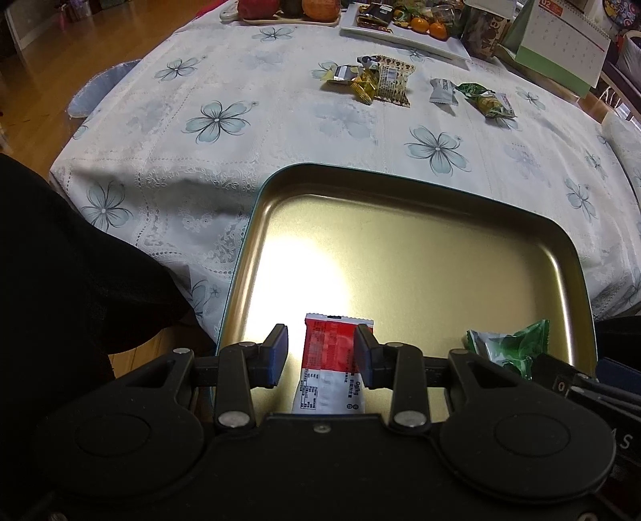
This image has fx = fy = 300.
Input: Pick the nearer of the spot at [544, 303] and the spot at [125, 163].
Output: spot at [544, 303]
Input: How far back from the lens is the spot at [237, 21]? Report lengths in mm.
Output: 434
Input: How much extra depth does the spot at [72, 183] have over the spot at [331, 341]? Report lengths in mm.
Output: 70
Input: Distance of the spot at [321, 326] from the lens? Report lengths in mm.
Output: 201
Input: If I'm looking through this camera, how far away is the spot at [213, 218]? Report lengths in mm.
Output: 296
